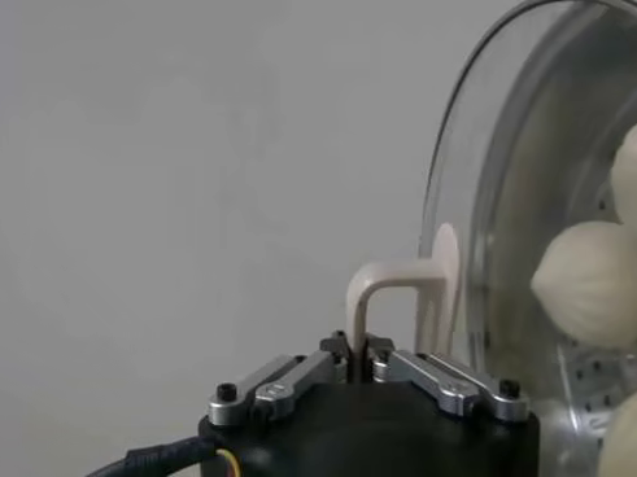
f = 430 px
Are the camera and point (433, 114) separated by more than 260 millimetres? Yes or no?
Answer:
yes
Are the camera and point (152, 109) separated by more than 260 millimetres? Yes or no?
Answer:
yes
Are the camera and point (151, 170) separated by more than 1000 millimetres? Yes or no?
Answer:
no
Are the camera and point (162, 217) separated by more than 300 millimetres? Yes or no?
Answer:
yes
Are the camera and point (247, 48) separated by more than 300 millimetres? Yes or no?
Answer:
yes
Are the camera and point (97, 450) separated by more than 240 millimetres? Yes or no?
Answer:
yes
